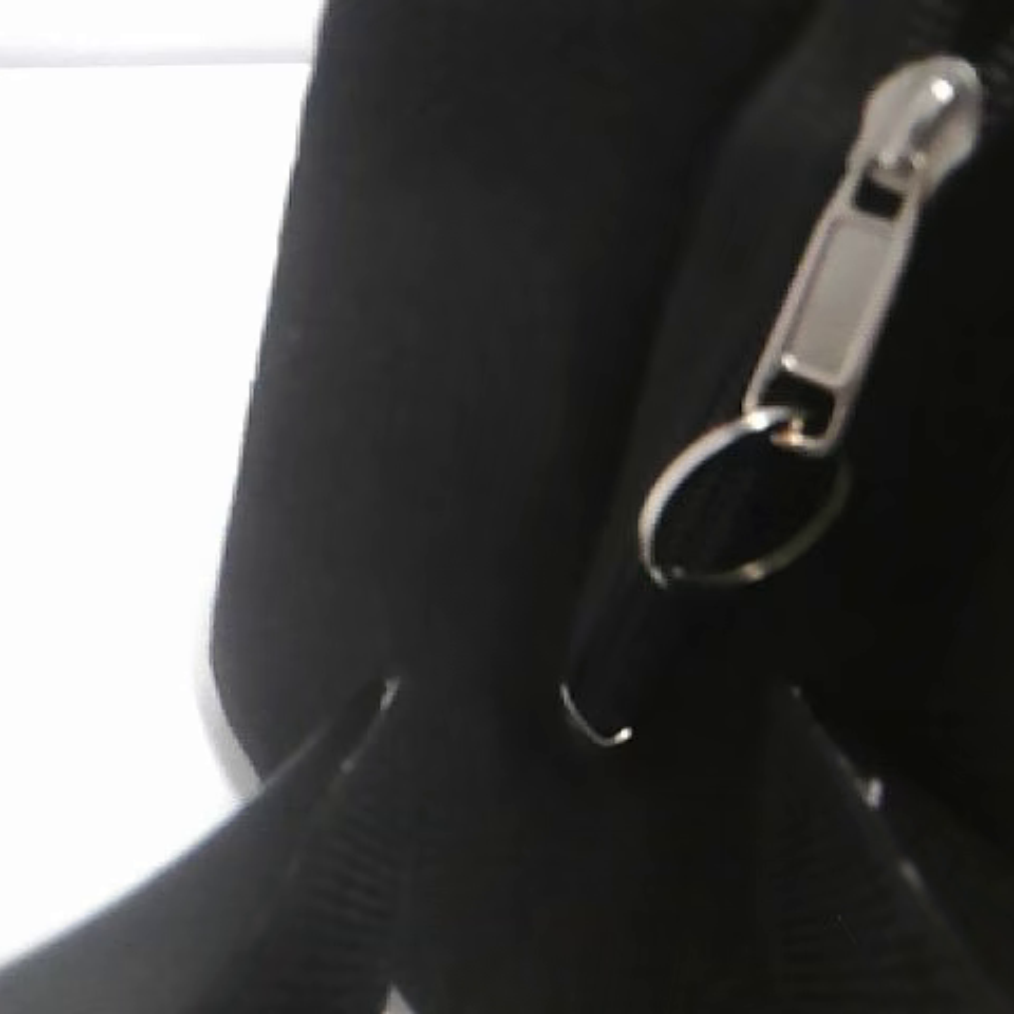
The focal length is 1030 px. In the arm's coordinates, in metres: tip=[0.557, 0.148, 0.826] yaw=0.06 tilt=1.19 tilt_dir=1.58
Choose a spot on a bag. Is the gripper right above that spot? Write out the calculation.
Bag: pixel (662, 681)
Where the gripper would land: (593, 755)
Offset right in the image: about 0.006 m
Offset up in the image: about 0.003 m
Image right, in the arm's axes = (cos(yaw), sin(yaw)) = (cos(0.06), sin(0.06)) = (0.998, 0.060)
Image up, in the arm's axes = (-sin(yaw), cos(yaw)) = (-0.060, 0.998)
Move = offset right * image right + offset up * image up = 0.006 * (0.998, 0.060) + 0.003 * (-0.060, 0.998) = (0.006, 0.003) m
Target = tip + move = (0.557, 0.148) + (0.006, 0.003) = (0.563, 0.151) m
Length of the move = sqrt(0.006^2 + 0.003^2) = 0.007 m
Lined up (within 0.02 m)? 0.007 < 0.02, so yes
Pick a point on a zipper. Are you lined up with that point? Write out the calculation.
Zipper: pixel (924, 117)
Where the gripper would land: (593, 755)
Offset right in the image: about 0.016 m
Offset up in the image: about 0.016 m
Image right, in the arm's axes = (cos(yaw), sin(yaw)) = (cos(0.06), sin(0.06)) = (0.998, 0.060)
Image up, in the arm's axes = (-sin(yaw), cos(yaw)) = (-0.060, 0.998)
Move = offset right * image right + offset up * image up = 0.016 * (0.998, 0.060) + 0.016 * (-0.060, 0.998) = (0.015, 0.017) m
Target = tip + move = (0.557, 0.148) + (0.015, 0.017) = (0.572, 0.165) m
Length of the move = sqrt(0.015^2 + 0.017^2) = 0.023 m
Lined up (within 0.02 m)? 0.023 >= 0.02, so no
